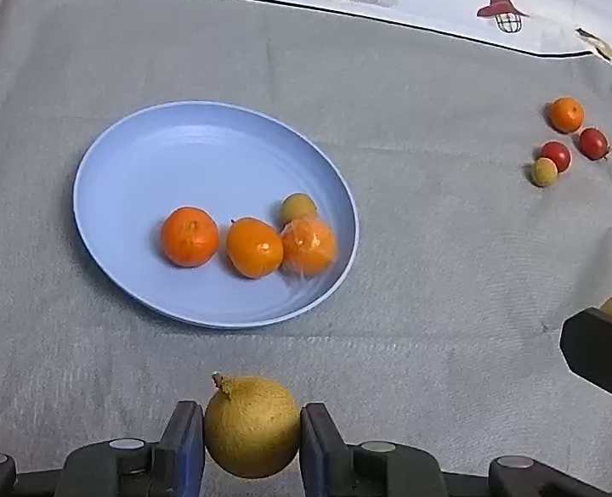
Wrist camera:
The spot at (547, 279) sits 496 millimetres from the camera.
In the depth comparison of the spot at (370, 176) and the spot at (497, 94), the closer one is the spot at (370, 176).
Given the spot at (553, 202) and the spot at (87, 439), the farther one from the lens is the spot at (553, 202).
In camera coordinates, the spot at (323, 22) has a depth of 633 millimetres.
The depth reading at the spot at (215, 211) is 440 millimetres.
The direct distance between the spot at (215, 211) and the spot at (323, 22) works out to 297 millimetres.
